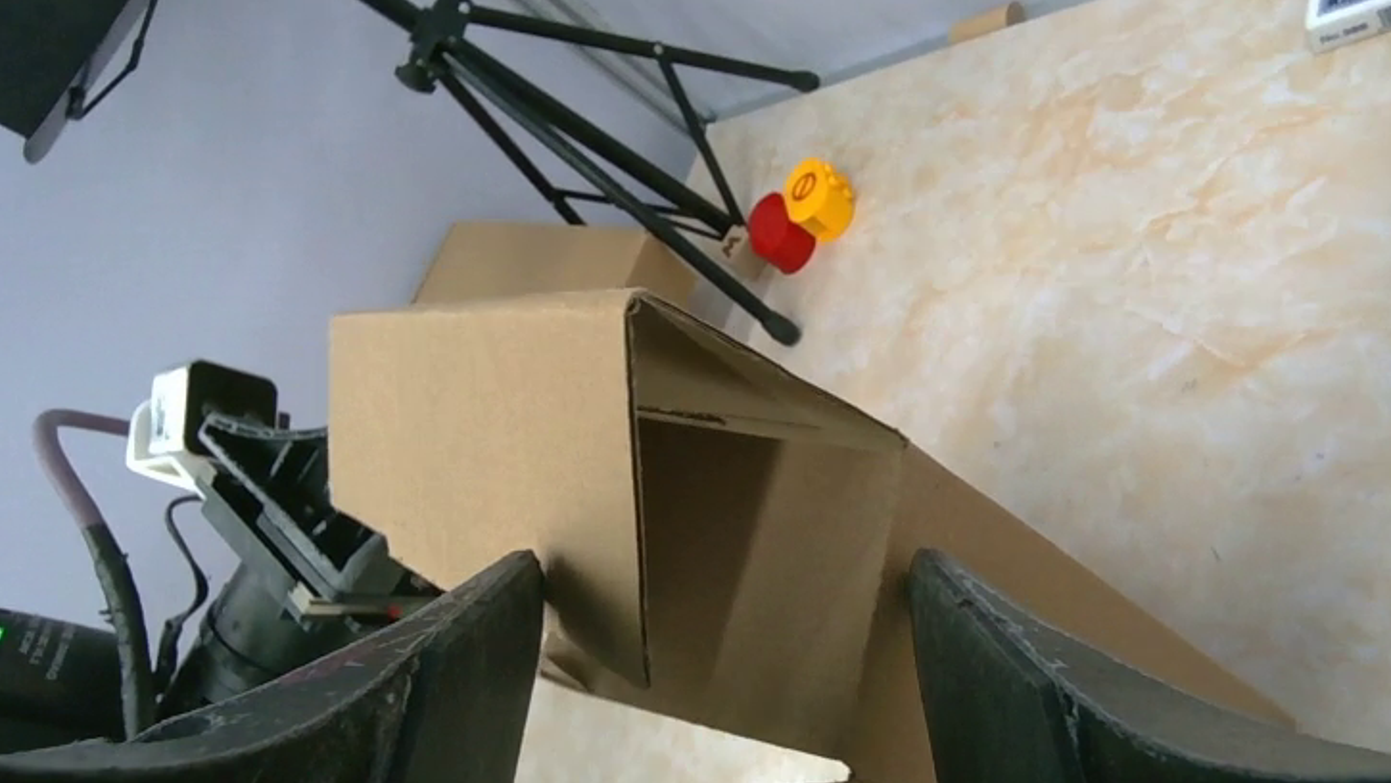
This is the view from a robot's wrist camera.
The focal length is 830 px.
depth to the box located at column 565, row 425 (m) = 0.146
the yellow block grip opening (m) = 0.062
